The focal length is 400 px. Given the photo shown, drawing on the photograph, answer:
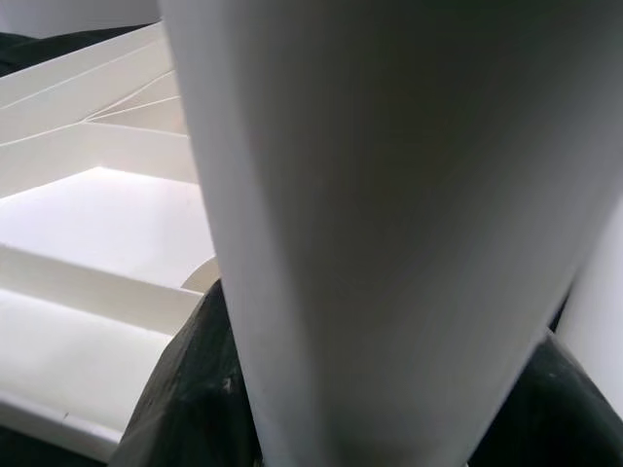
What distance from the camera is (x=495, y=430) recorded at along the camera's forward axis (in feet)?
0.205

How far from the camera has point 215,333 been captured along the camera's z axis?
0.065 m

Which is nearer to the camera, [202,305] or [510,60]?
[510,60]

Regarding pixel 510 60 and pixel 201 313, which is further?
pixel 201 313

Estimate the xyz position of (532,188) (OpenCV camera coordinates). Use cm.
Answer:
(2.8, -0.5, 5.0)

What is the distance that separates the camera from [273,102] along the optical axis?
0.046m

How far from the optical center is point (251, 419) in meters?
0.063

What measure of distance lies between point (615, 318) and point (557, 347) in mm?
150

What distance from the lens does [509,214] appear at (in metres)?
0.051

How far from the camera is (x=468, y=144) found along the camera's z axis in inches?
1.81

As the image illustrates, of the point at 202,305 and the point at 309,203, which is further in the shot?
the point at 202,305

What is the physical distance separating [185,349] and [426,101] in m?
0.051

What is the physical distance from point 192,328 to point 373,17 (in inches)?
2.11

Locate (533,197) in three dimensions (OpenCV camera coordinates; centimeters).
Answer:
(2.9, -0.4, 5.1)

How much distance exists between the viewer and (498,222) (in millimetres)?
51

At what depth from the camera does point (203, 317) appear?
0.067 meters

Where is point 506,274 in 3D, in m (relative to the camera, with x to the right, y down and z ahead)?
(0.028, 0.007, 0.056)

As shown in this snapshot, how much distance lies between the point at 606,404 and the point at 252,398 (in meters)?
0.054

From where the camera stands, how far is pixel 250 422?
0.205 feet

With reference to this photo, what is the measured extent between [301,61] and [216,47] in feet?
0.035

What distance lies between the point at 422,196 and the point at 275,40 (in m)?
0.025
